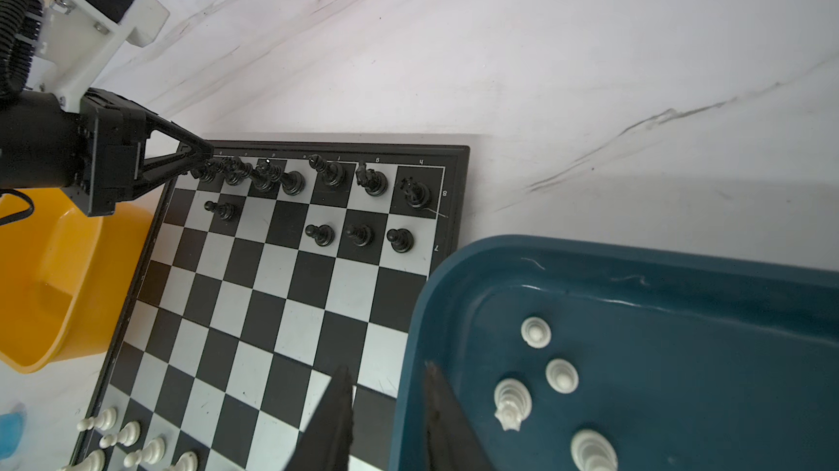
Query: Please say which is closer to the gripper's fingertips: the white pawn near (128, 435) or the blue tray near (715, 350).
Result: the blue tray
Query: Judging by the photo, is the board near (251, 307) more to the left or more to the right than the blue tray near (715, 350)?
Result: left
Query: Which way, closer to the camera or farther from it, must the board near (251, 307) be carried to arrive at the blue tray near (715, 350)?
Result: closer
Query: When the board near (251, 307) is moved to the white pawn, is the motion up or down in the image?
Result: down
